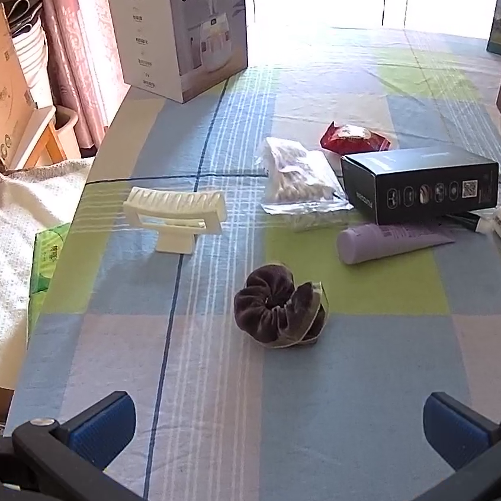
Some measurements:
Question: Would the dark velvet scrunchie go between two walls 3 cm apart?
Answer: No.

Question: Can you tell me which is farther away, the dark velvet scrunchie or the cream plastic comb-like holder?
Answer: cream plastic comb-like holder

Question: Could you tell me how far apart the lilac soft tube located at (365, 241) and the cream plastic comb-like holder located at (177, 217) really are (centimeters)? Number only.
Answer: 15.6

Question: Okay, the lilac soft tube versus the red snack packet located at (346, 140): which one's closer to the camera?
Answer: lilac soft tube

